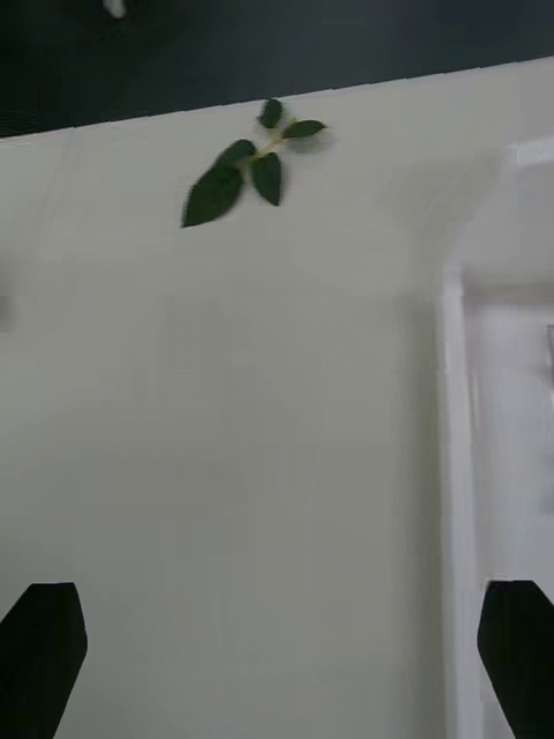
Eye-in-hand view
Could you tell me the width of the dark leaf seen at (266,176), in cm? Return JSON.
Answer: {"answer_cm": 2.7}
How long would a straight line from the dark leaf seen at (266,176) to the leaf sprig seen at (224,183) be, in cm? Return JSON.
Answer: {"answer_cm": 4.1}
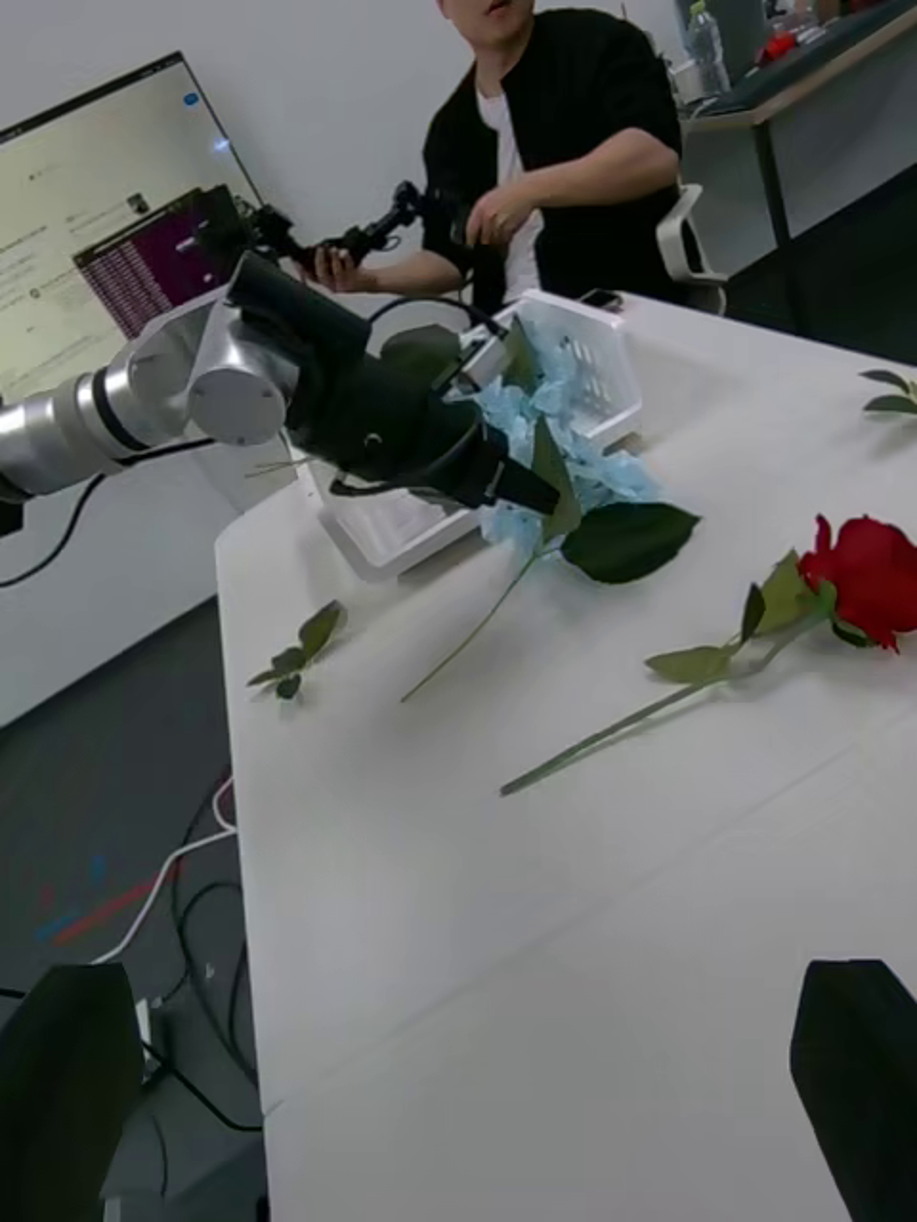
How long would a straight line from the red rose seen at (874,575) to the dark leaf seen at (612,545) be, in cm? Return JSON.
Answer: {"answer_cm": 23.1}
